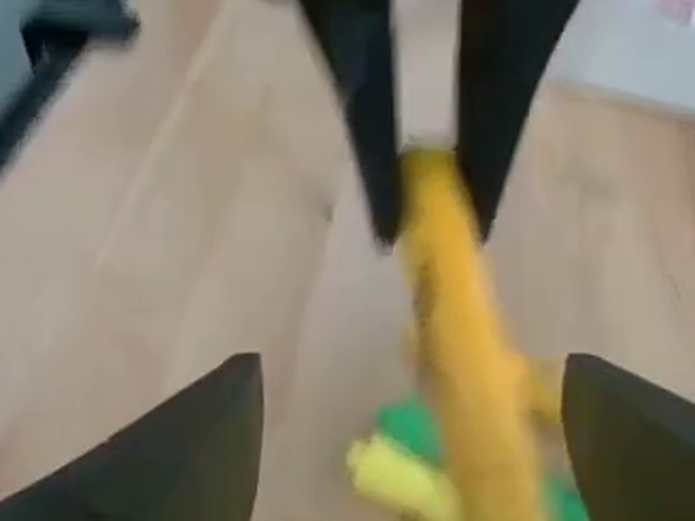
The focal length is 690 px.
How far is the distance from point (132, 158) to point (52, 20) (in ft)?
0.371

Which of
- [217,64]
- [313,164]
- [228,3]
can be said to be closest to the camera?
[313,164]

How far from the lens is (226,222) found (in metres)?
0.302

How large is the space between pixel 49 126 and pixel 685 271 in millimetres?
303

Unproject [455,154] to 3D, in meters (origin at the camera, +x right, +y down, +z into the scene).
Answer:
(0.027, -0.026, 0.169)

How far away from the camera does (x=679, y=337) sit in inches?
11.13

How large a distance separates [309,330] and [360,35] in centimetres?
14.2

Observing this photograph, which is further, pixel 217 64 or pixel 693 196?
pixel 217 64

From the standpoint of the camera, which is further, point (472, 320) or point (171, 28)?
point (171, 28)

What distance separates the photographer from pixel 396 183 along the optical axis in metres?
0.162

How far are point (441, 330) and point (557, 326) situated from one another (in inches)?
6.20

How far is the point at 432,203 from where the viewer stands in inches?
6.28

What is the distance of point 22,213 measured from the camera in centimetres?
29.6

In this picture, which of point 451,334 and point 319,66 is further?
point 319,66

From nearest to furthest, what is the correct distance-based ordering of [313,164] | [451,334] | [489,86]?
1. [451,334]
2. [489,86]
3. [313,164]

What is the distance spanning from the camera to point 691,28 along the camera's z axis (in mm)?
334

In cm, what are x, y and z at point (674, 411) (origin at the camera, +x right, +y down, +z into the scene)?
(3.9, 1.8, 8.2)

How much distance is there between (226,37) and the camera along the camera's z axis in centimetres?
39.0

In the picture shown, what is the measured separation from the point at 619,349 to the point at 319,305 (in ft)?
0.400

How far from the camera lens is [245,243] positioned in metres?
0.295

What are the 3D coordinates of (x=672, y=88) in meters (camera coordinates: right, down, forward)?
(0.172, -0.091, 0.363)

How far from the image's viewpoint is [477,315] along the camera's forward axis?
0.139 meters

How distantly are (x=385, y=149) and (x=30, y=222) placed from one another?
19.6 centimetres
